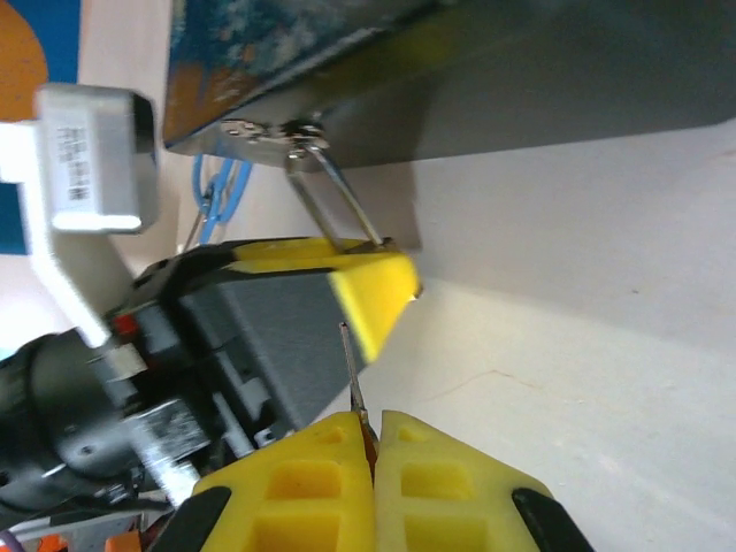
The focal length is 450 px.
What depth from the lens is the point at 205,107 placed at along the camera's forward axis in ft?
0.528

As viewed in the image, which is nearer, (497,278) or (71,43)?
(497,278)

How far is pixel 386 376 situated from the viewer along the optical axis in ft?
0.680

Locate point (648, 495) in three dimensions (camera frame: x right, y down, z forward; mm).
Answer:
(71, 56, 112)

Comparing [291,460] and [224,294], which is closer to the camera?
[291,460]

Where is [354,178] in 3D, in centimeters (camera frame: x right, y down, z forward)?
(-0.5, -5.0, 23.8)

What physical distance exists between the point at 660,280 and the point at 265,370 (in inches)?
4.48

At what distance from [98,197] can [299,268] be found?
6.3 cm

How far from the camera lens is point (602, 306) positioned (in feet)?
0.409

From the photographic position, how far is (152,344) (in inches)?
5.29

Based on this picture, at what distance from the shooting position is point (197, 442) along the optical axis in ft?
0.427

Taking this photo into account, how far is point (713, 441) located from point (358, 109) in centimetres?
11.8

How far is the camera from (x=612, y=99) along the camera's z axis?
0.312 ft

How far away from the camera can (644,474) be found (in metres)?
0.113

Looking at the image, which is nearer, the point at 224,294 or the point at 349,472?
the point at 349,472

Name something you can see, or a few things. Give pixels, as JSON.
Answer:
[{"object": "key", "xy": [353, 368]}]

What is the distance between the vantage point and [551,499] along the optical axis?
0.062 meters

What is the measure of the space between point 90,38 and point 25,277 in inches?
12.68
